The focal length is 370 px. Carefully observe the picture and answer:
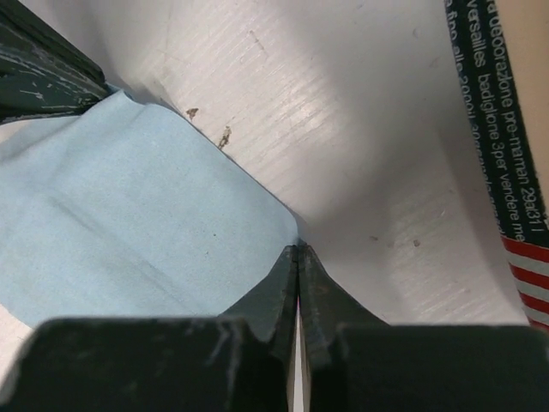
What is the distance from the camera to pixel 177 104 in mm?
146

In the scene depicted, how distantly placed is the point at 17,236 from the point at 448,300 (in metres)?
0.19

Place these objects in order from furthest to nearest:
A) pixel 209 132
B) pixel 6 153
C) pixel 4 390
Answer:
pixel 6 153 > pixel 209 132 > pixel 4 390

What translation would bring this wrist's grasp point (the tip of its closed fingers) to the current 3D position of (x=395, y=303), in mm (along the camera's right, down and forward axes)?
(40, 21, 0)

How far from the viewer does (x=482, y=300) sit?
5.58 inches

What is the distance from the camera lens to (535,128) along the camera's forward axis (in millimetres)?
77

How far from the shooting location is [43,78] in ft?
0.39

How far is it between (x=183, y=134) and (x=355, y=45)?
0.07m

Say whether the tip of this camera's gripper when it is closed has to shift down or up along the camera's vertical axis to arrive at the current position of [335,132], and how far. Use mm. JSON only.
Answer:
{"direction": "up", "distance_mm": 46}

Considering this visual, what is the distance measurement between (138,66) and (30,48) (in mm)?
41

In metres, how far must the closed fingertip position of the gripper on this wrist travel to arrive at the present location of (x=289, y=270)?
0.04

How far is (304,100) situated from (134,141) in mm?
70

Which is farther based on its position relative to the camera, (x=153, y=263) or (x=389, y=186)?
(x=153, y=263)

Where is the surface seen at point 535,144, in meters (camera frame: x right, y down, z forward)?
(0.058, -0.014, 0.077)

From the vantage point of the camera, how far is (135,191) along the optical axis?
159 mm

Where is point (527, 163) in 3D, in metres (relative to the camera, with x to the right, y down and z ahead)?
(0.056, -0.009, 0.078)

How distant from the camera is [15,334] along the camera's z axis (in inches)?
7.62

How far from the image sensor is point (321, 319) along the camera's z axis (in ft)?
0.24

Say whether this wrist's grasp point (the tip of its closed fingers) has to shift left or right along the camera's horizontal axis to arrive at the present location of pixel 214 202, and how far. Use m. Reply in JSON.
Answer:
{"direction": "left", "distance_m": 0.034}

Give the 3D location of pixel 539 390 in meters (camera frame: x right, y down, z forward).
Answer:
(0.021, 0.015, 0.028)

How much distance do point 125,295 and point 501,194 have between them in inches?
6.22

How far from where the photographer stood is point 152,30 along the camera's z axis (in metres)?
0.14

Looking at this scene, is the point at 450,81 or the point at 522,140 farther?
the point at 450,81

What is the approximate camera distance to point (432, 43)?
12.2 cm

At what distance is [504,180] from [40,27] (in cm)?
13.6

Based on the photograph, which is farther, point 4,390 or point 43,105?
point 43,105

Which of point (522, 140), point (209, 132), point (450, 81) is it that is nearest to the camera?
point (522, 140)
